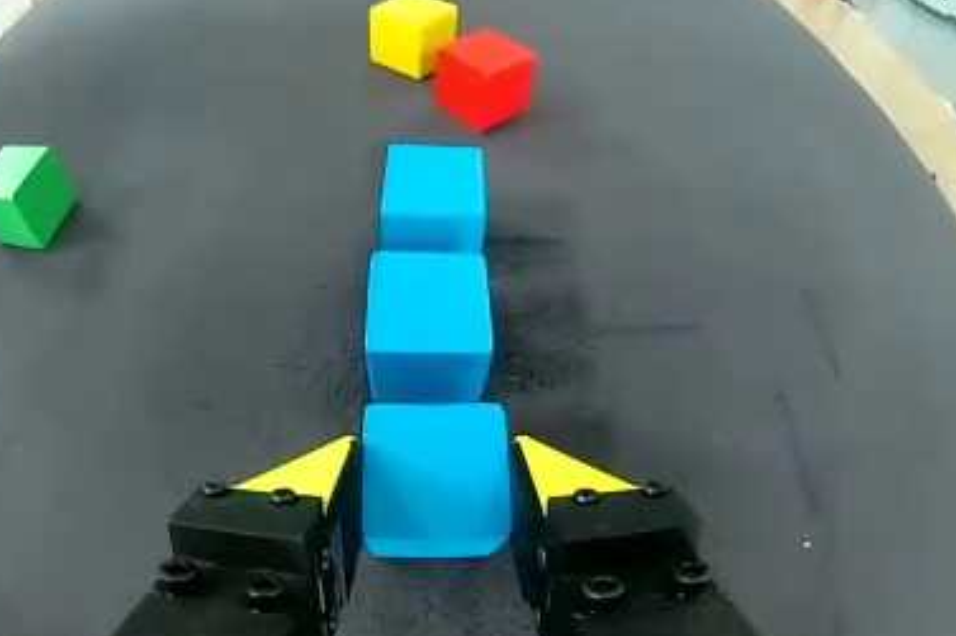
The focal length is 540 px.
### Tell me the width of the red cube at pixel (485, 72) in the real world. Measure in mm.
I'd estimate 41 mm.

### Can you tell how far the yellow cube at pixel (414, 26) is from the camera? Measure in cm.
Around 22.7 cm.

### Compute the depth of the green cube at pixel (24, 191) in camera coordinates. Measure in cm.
Maybe 15.2 cm.

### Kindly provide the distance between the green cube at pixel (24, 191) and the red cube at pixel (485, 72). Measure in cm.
Looks like 18.7 cm.

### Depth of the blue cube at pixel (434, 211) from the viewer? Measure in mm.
Somewhere near 149 mm.

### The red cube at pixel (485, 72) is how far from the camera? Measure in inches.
8.0 in, roughly.

